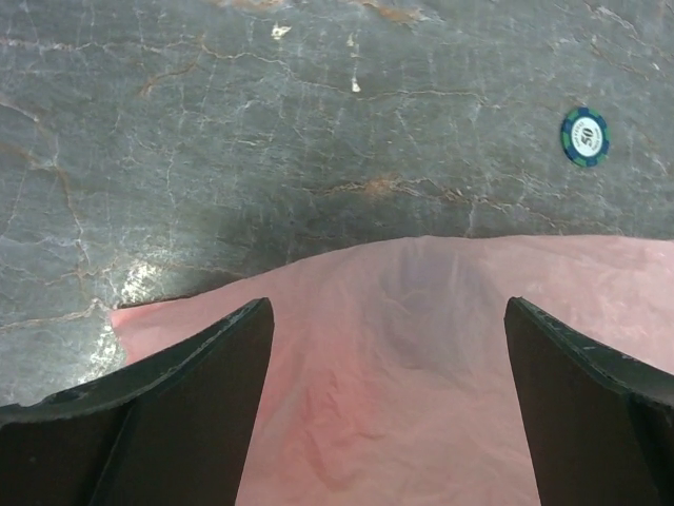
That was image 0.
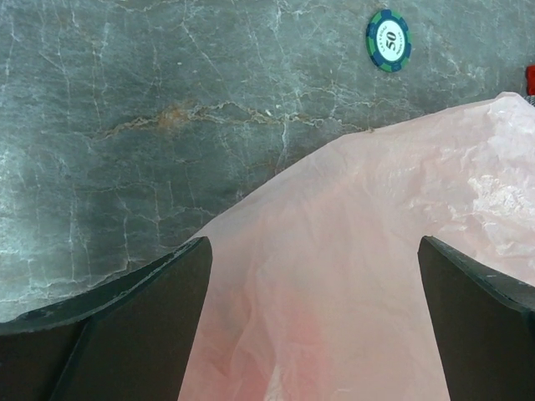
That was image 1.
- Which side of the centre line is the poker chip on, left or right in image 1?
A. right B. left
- A
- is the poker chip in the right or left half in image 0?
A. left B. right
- B
